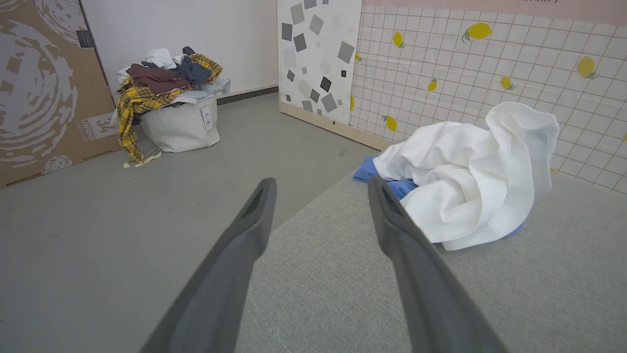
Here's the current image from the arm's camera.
- measured depth of point (324, 163) (cm): 112.4
- point-to-point distance point (182, 119)–point (197, 75) (cm): 20.1
- depth at point (174, 281) (cm): 62.0
- depth of point (408, 16) (cm): 89.6
